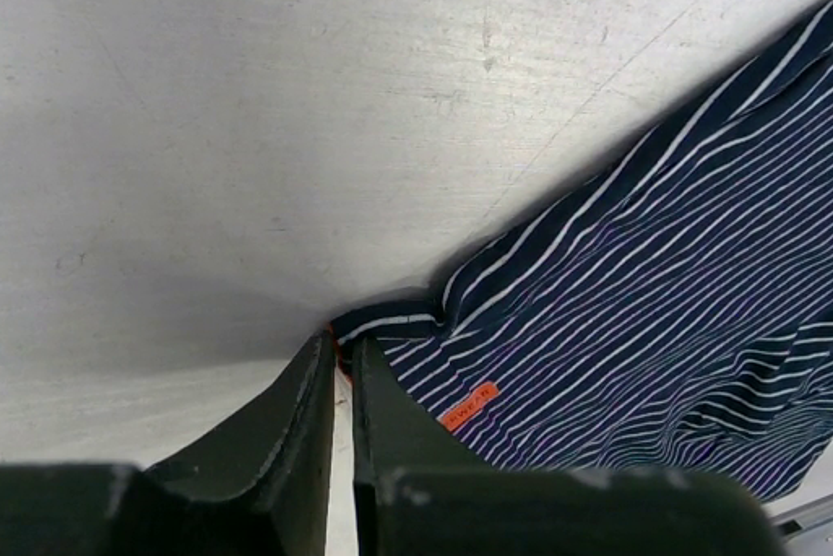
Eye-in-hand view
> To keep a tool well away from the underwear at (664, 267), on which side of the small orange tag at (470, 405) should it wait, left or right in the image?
left
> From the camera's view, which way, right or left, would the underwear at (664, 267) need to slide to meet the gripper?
left
